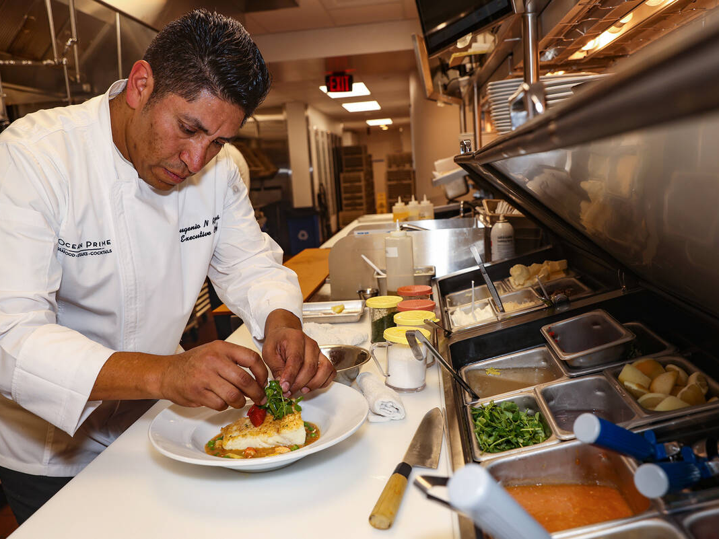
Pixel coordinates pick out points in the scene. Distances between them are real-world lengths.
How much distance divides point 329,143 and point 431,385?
13.1 m

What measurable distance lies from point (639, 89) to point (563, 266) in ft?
6.38

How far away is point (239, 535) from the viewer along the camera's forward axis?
2.91ft

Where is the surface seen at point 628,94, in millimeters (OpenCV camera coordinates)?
(188, -122, 402)

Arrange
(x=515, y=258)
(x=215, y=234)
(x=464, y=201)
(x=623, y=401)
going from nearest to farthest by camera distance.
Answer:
(x=623, y=401), (x=215, y=234), (x=515, y=258), (x=464, y=201)

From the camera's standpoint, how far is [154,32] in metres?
3.92

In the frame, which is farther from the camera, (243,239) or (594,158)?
(243,239)

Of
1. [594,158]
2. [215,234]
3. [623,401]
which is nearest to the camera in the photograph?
[594,158]

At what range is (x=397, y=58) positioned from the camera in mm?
6873

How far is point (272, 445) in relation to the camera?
1122 millimetres

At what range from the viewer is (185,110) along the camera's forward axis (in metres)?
1.26

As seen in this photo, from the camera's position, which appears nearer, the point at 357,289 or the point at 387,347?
the point at 387,347

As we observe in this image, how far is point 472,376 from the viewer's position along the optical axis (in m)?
1.57

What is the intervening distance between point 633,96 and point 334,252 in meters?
2.28

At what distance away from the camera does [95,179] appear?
4.67 ft

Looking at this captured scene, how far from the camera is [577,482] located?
1.02 m

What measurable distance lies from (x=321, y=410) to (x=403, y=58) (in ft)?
20.8

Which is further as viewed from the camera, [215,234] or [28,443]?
[215,234]

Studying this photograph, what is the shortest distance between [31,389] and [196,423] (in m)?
0.34

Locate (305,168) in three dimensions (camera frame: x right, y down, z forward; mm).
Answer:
(-1073, -1994, 11219)

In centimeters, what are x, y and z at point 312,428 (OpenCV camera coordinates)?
(-10, 35, 124)

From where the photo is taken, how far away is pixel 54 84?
3.51 meters

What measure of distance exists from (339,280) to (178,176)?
4.64ft
